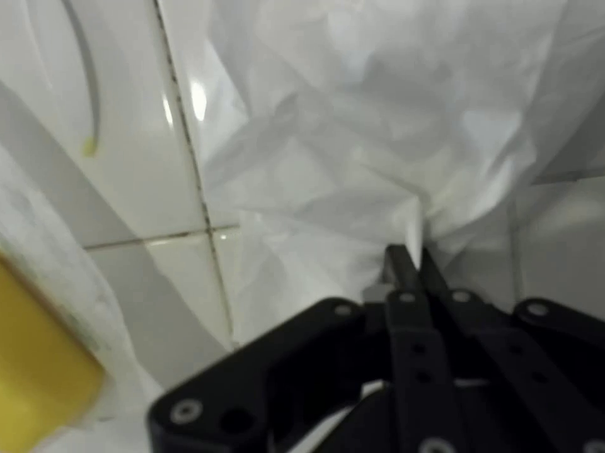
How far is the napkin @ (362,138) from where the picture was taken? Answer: 15.4 cm
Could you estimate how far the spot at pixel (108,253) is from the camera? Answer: 18.8 cm
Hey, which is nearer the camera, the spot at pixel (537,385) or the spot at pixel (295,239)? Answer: the spot at pixel (537,385)
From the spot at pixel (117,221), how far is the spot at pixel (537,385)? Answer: 15.6 cm
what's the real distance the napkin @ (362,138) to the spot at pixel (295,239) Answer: 4.3 cm
